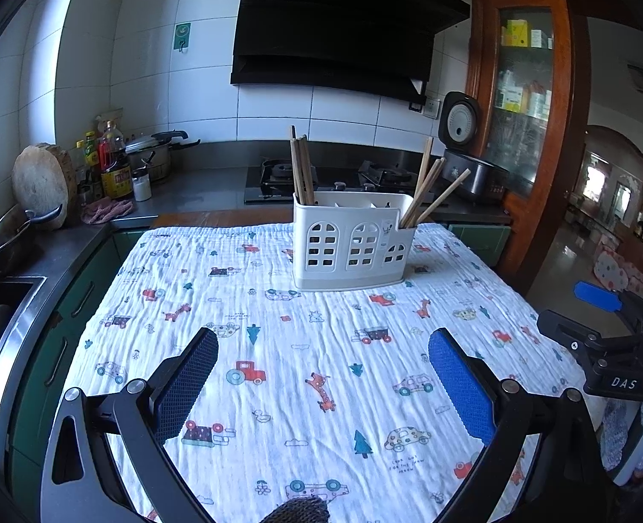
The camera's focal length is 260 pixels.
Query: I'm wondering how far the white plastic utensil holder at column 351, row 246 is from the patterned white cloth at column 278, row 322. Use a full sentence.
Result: The real-world distance between the patterned white cloth at column 278, row 322 and the white plastic utensil holder at column 351, row 246 is approximately 15.1 centimeters.
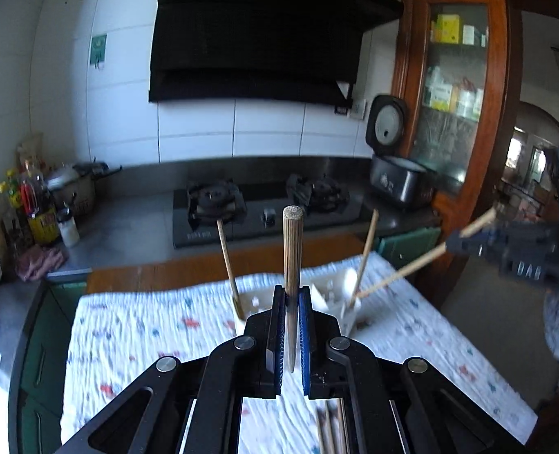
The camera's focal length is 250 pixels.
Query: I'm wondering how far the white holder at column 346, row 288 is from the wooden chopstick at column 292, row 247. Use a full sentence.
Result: The real-world distance between the wooden chopstick at column 292, row 247 and the white holder at column 346, row 288 is approximately 32.8 centimeters.
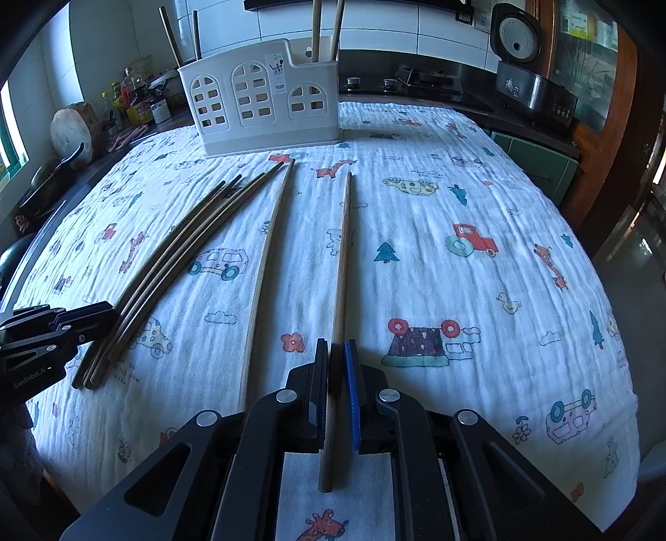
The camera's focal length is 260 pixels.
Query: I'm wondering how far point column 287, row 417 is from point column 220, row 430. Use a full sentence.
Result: The real-world distance between point column 220, row 430 and point column 287, row 417 is approximately 2.1 centimeters.
